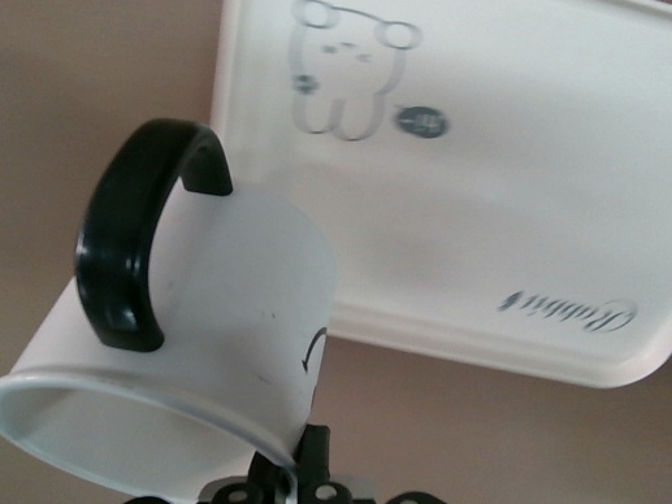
[request] What's the z-distance of the white cup near x=220, y=325 from the camera? Reply in plain English.
[reply] The camera is 130 millimetres from the white cup near x=220, y=325.
